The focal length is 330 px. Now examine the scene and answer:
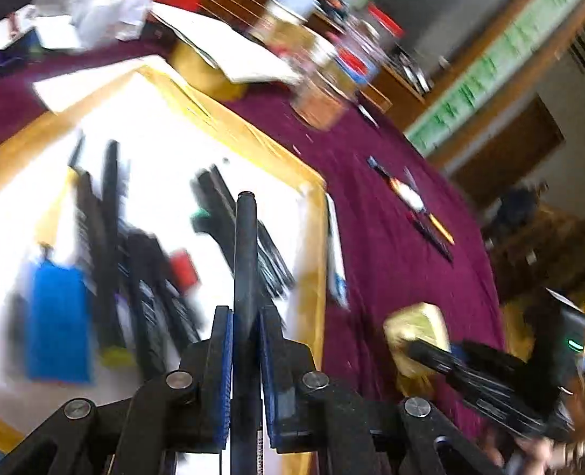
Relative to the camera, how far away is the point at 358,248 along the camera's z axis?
15.93 inches

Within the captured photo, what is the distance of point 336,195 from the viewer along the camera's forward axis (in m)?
0.443

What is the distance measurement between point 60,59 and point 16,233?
0.762ft

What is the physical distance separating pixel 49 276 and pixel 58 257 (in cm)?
2.9

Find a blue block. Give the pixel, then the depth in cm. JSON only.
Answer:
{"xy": [57, 326], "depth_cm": 12.9}

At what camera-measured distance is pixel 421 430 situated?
63 mm

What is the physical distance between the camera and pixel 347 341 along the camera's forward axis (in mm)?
300

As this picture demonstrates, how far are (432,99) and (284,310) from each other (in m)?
1.362

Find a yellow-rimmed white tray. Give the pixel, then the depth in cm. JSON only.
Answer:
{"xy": [318, 246], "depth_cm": 28.7}

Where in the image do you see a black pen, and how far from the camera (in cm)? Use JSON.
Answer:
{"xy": [246, 267], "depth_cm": 13.8}

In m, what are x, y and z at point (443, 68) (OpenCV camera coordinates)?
(0.719, -0.752, 1.257)

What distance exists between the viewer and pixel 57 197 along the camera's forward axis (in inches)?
7.08

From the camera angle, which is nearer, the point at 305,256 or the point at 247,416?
the point at 247,416

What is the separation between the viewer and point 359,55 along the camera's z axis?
569 millimetres

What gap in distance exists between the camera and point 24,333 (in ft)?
0.413

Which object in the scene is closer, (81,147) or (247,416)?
(247,416)

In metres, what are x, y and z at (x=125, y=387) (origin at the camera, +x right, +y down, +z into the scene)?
(-0.087, 0.083, 0.149)

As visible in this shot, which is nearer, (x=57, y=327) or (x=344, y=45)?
(x=57, y=327)

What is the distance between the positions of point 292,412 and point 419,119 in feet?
5.110

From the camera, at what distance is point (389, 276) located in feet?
1.364
